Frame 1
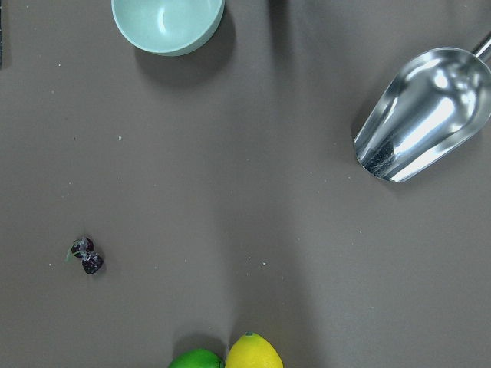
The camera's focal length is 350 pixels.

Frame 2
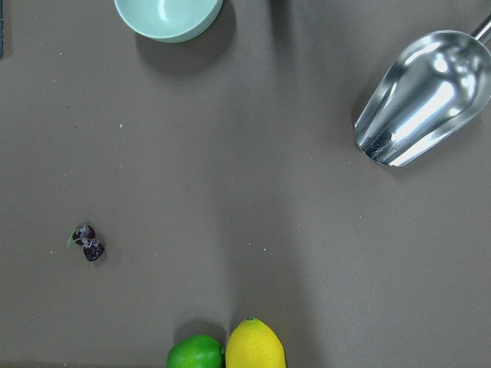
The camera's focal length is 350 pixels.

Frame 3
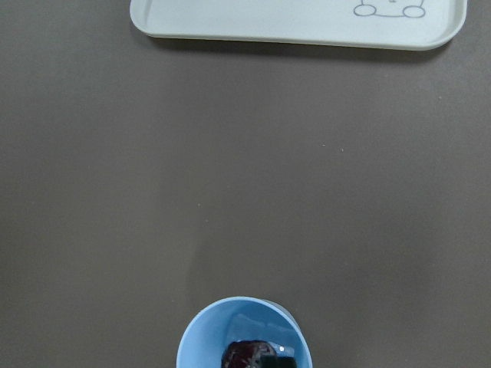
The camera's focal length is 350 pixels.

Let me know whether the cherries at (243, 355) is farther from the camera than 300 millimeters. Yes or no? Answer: No.
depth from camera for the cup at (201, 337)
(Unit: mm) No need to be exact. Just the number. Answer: 229
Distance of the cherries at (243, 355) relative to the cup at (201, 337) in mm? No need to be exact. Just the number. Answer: 32
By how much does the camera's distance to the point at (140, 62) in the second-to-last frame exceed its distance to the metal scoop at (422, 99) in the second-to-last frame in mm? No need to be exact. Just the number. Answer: 91
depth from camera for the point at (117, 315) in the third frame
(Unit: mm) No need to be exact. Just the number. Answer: 301
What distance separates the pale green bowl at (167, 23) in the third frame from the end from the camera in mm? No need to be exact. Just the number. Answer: 447
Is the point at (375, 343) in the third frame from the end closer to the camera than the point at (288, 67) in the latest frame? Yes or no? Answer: No.
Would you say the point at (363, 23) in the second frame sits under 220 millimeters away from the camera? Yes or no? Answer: No.
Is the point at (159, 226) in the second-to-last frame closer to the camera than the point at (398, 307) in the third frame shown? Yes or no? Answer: No.
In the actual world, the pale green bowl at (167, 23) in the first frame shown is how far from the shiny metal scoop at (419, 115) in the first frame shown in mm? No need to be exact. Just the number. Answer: 319
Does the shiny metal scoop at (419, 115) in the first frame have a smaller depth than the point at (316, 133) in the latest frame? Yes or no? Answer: No.
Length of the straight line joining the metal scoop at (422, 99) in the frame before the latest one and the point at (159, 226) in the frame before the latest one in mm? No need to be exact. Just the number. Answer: 340
